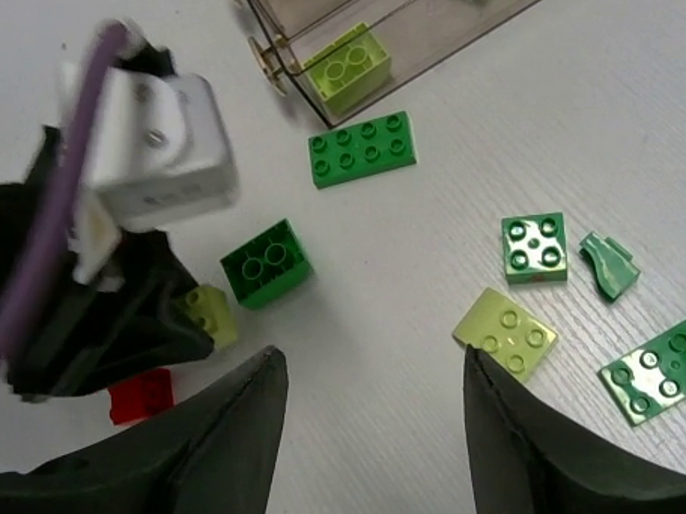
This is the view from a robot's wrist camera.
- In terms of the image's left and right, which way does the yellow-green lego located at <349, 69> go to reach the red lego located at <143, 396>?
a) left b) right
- a)
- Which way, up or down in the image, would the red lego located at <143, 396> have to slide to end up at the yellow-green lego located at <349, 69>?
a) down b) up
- b)
